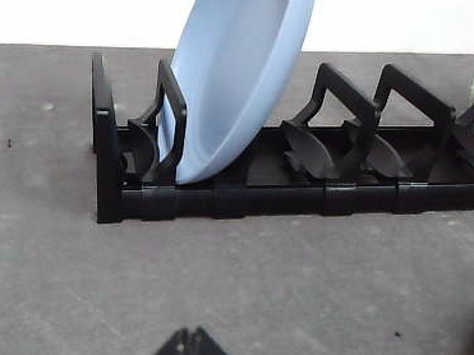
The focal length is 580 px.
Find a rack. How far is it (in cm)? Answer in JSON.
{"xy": [331, 173], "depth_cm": 41.6}
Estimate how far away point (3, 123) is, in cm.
50.1
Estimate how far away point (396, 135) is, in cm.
51.2
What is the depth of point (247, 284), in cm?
34.2
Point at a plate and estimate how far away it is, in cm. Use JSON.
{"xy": [247, 26], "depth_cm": 41.8}
